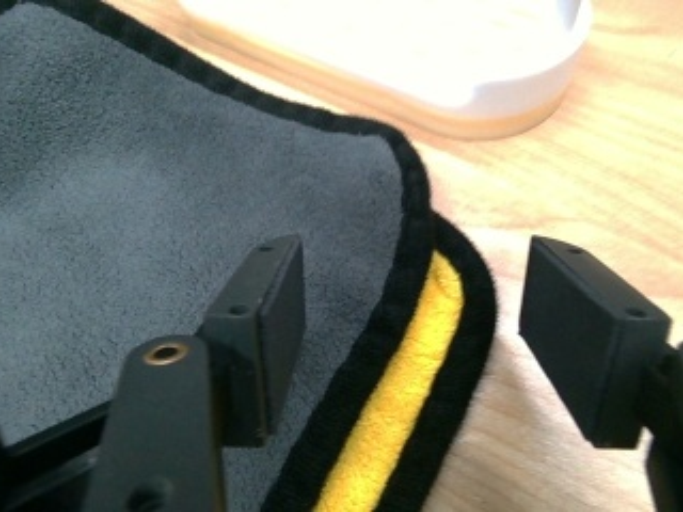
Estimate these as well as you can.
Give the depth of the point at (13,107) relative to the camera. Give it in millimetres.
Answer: About 157 millimetres.
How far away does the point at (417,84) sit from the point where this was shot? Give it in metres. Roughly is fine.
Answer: It's about 0.15 metres away.
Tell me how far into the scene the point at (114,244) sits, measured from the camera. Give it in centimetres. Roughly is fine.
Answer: Close to 14 centimetres.
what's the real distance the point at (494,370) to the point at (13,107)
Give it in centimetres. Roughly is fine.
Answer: 17 centimetres or so.
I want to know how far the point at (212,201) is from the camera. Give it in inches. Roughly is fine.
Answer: 6 inches.
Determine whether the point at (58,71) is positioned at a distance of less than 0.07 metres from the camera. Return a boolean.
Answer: false
